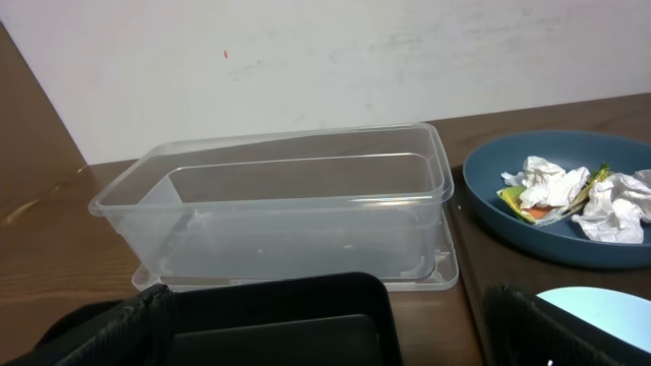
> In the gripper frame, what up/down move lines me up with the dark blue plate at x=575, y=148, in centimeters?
5.9 centimeters down.
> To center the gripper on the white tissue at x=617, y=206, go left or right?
Right.
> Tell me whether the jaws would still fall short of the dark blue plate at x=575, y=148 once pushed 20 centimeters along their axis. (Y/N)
Y.
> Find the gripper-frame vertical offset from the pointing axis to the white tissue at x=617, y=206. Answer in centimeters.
7.7 centimeters down.
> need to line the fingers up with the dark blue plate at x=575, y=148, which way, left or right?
Right.
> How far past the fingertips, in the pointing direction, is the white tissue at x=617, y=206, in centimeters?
Roughly 18.7 centimeters.
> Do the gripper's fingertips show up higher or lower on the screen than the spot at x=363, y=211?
Lower.
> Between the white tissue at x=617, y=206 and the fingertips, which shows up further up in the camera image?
The white tissue at x=617, y=206.
